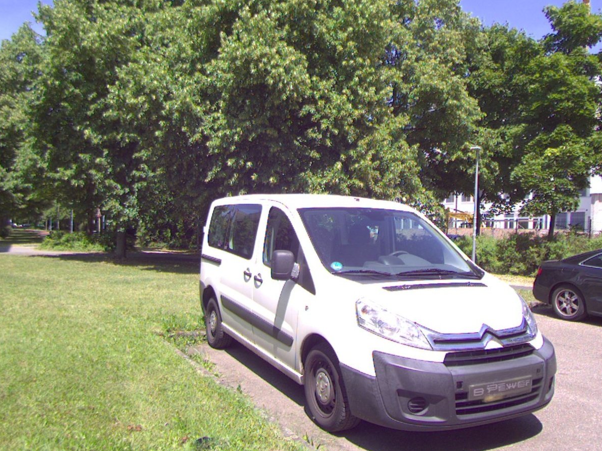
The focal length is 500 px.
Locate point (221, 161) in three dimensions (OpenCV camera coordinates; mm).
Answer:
(-2158, -1671, 13433)

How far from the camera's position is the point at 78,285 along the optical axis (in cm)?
1002

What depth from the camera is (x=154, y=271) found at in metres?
14.7

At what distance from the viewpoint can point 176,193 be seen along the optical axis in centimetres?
1553

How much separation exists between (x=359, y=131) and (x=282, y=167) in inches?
111

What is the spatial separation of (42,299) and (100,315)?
1.18 meters

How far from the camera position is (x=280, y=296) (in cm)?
440

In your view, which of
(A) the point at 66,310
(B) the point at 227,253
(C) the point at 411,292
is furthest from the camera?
(A) the point at 66,310

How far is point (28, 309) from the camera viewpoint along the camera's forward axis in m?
6.59

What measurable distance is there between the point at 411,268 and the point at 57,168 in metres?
16.8

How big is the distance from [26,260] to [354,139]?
12.4 m

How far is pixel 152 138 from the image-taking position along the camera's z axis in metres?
15.6

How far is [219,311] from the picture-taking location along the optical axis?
6.58m

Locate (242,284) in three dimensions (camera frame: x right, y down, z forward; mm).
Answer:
(-624, 603, 5211)

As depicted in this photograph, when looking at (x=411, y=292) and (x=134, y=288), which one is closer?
(x=411, y=292)

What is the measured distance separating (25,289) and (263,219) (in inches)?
210

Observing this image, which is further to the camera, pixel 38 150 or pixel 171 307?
pixel 38 150

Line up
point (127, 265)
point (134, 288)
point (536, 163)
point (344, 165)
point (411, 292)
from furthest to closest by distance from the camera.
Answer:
point (536, 163) → point (127, 265) → point (344, 165) → point (134, 288) → point (411, 292)

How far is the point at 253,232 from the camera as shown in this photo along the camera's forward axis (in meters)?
5.17

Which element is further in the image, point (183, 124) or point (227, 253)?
point (183, 124)

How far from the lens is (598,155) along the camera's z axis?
56.2 feet

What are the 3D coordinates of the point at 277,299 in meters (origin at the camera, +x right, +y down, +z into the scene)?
(-0.21, 0.64, 4.39)

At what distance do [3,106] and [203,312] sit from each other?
105 ft
